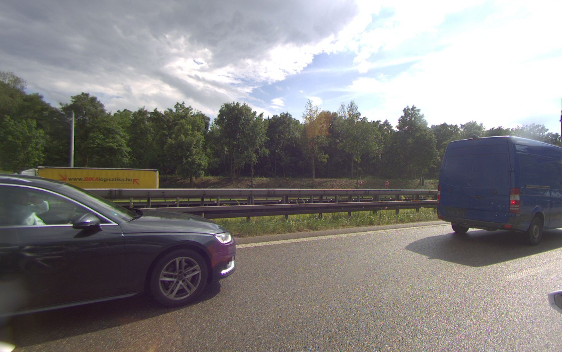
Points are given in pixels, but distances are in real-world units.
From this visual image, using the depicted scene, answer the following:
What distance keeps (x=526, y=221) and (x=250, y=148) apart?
52260mm

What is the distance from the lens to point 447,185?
303 inches

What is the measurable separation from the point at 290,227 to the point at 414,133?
64.0 meters

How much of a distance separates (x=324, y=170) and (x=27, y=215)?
75434 millimetres

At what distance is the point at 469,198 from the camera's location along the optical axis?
721 centimetres

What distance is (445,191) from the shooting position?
7.74 metres

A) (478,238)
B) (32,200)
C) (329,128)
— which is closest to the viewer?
(32,200)

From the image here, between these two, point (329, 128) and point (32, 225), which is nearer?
point (32, 225)

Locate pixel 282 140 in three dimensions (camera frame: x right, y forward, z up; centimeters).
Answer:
(-23, 7799, 976)

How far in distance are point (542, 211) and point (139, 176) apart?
4157 centimetres

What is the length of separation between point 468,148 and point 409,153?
61514mm

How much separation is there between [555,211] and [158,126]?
56.9 m

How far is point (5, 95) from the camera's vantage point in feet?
144

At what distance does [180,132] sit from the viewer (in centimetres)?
4802

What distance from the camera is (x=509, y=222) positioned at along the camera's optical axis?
21.6 ft

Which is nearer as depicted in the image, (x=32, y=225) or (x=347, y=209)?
(x=32, y=225)

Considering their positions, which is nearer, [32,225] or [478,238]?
[32,225]

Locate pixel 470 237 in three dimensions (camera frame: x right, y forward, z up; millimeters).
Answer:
(4912, 7562, -1486)

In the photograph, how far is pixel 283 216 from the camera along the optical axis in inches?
354

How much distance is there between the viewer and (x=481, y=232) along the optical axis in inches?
280

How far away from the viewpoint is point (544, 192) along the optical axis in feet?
25.0

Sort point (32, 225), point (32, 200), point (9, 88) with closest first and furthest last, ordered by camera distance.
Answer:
point (32, 200), point (32, 225), point (9, 88)

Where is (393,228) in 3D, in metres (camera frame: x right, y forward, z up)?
(3.30, 8.65, -1.45)
